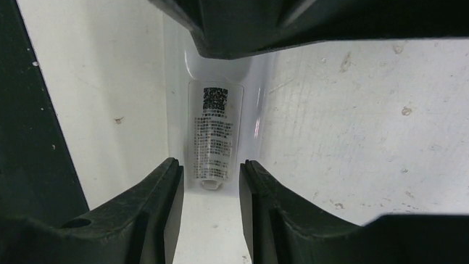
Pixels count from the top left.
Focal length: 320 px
<question>Before I do anything, I need to know how wide the white labelled battery cover at pixel (x=215, y=97) is.</question>
<answer>24 millimeters</answer>
<question>What distance is the white labelled battery cover at pixel (x=215, y=97) from the camera at?</question>
<answer>141 millimeters</answer>
